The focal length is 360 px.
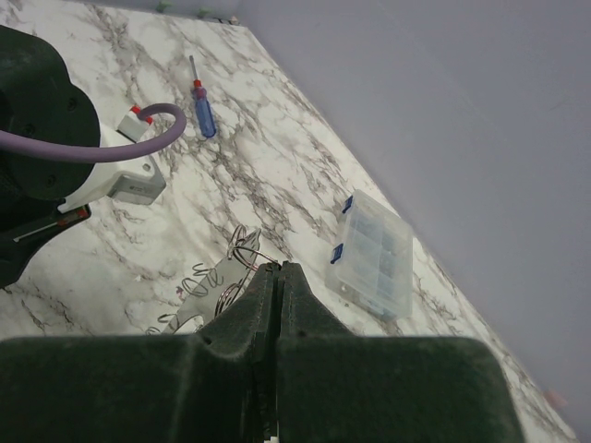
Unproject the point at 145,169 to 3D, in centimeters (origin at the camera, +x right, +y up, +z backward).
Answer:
(-11.5, 4.1, -27.1)

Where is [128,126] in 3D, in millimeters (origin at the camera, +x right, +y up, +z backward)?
(-129, 74, -275)

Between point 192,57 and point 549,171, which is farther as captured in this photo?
point 192,57

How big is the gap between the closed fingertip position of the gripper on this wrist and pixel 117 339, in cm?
11.7

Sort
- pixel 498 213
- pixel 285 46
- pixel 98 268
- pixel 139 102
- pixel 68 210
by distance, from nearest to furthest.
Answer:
pixel 68 210, pixel 98 268, pixel 139 102, pixel 498 213, pixel 285 46

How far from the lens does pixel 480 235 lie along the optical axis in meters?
0.68

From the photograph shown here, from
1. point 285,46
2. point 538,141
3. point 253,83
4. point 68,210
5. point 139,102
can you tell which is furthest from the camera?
point 285,46

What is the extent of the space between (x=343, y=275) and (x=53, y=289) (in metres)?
0.34

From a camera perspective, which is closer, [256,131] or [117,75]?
[117,75]

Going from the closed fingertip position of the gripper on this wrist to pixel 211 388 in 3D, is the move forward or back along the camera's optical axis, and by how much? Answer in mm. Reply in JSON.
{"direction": "back", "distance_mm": 106}

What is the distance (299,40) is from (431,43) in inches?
11.76

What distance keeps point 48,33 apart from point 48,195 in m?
0.49

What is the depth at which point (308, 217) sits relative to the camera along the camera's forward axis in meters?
0.60

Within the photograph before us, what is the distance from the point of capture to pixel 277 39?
83.4 centimetres

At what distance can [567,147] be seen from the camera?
554 millimetres

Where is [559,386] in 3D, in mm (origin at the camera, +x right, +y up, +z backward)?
(484, -301, -664)

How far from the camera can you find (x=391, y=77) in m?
0.70

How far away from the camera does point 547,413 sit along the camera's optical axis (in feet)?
2.13

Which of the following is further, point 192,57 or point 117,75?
point 192,57

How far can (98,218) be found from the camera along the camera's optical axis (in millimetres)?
403

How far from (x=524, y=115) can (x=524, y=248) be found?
0.748ft

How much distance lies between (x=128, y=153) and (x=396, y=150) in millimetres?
632

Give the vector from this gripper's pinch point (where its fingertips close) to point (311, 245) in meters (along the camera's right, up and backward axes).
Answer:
(0.026, -0.014, -0.413)

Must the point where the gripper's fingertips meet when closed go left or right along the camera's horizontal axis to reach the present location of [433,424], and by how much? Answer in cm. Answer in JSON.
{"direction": "right", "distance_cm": 1.6}

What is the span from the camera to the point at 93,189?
244 millimetres

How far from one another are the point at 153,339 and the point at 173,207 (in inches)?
18.00

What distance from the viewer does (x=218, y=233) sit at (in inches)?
18.89
